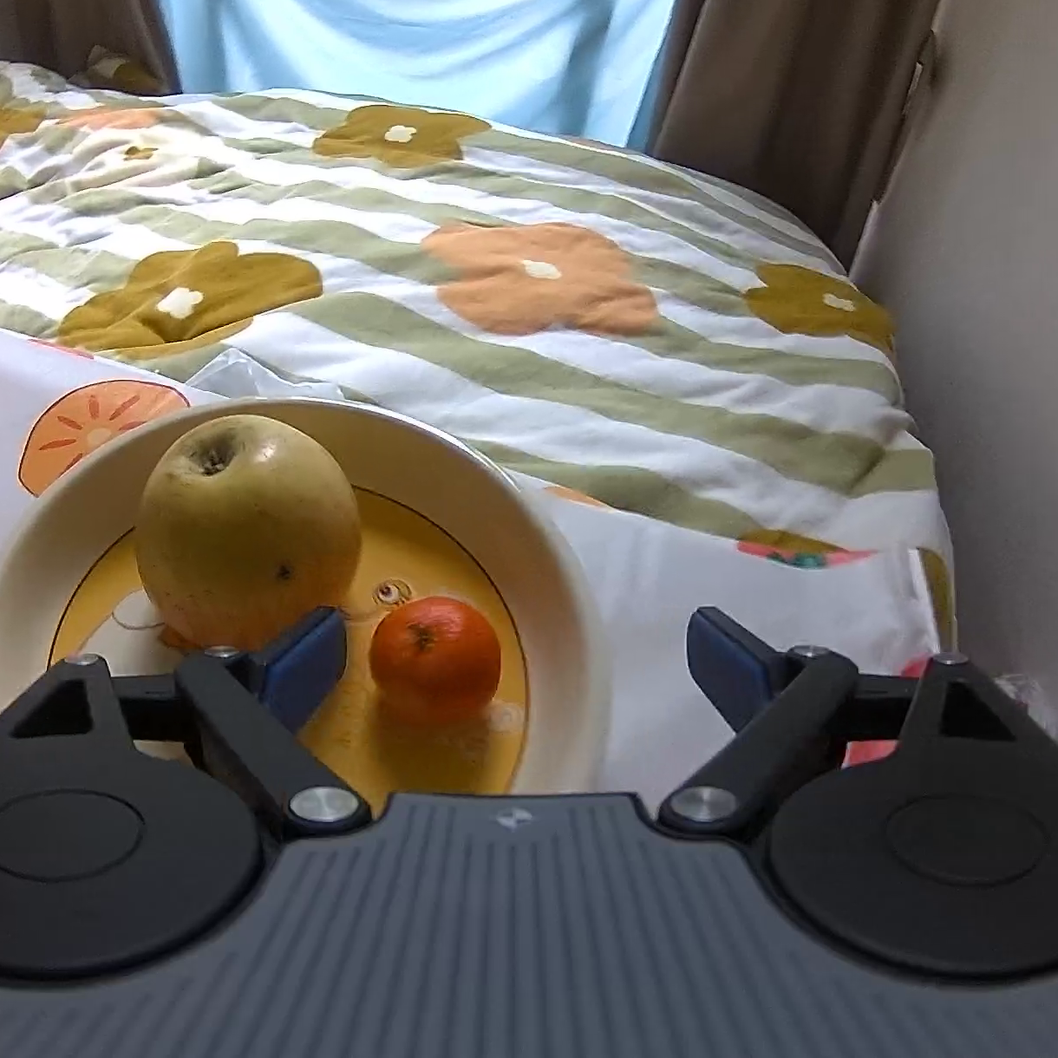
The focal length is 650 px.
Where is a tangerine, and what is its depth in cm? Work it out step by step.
Position in the image: (433, 652)
Edge pixels: (369, 660), (500, 660)
Size in pixels = 500 - 369 = 131 px
True size ~ 3.8 cm
Distance from the camera = focal length * true size / size in pixels = 650 * 3.8 / 131 = 18.9 cm
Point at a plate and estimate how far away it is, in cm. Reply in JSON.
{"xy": [447, 523], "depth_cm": 23.4}
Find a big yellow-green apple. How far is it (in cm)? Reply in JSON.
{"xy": [250, 538], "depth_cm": 16.3}
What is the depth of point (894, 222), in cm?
101.4
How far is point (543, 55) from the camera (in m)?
1.232
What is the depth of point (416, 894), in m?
0.045
